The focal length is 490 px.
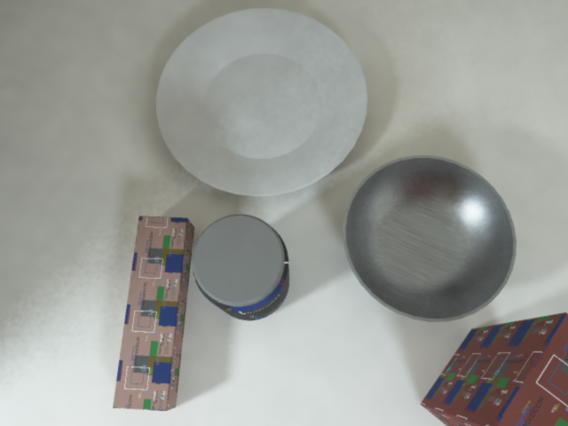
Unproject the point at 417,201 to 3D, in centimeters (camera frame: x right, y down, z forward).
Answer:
(14.3, -1.2, 52.3)

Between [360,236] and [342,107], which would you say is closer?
[360,236]

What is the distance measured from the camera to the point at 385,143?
55.0cm

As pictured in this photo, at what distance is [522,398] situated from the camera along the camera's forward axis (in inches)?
11.97

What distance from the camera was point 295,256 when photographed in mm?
514

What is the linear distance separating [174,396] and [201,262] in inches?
6.30

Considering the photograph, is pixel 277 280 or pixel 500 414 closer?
pixel 500 414

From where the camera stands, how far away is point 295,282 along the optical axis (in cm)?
50.6

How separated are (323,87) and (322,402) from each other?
0.34 m

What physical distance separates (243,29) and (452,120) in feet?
0.87

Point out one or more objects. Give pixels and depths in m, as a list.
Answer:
- bowl (429, 238): 0.513 m
- box (154, 315): 0.462 m
- plate (261, 102): 0.563 m
- jar (241, 266): 0.387 m

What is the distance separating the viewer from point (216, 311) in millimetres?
499

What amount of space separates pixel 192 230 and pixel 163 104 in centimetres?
14.9

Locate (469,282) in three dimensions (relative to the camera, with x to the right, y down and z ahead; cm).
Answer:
(18.4, 6.9, 48.6)

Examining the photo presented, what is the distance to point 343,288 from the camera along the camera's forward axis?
503mm

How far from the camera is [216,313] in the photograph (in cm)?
49.9

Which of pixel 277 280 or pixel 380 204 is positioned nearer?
pixel 277 280

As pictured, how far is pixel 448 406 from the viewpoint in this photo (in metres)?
0.40
